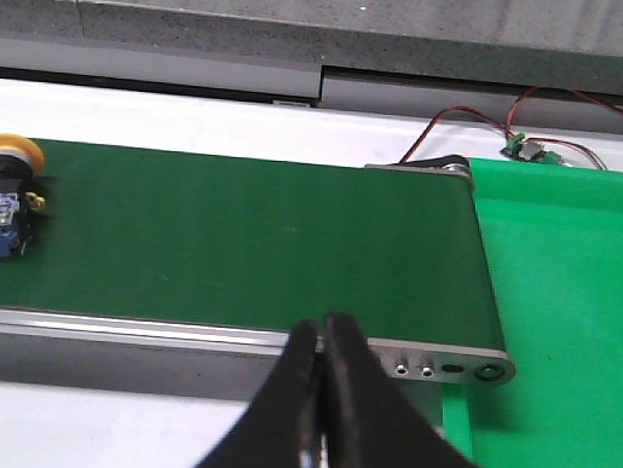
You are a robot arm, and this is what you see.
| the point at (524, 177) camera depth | 480 mm |
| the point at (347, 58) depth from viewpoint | 539 mm |
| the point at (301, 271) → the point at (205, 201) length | 86 mm |
